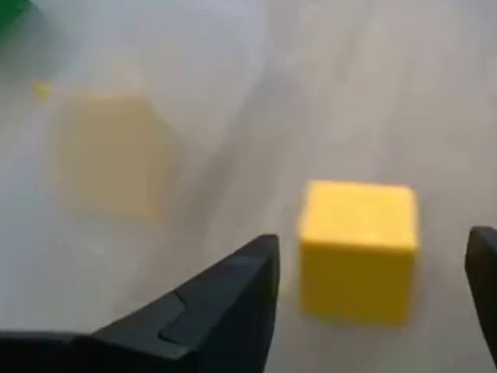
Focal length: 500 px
The breadth of the yellow block is about 2.9 centimetres.
The yellow block sits 12.1 centimetres from the camera.
